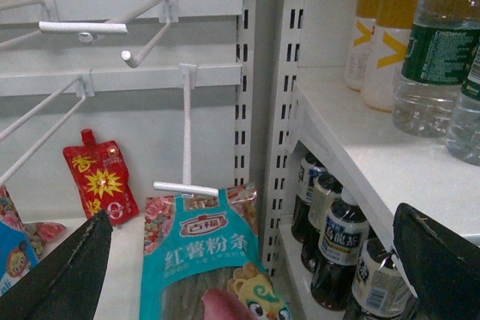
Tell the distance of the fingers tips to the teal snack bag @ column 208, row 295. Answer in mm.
355 mm
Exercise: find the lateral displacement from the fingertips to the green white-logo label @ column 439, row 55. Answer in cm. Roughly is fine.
Right 20 cm
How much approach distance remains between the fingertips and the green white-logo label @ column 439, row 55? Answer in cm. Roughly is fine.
25 cm
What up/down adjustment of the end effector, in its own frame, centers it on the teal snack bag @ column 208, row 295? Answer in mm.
Down 296 mm
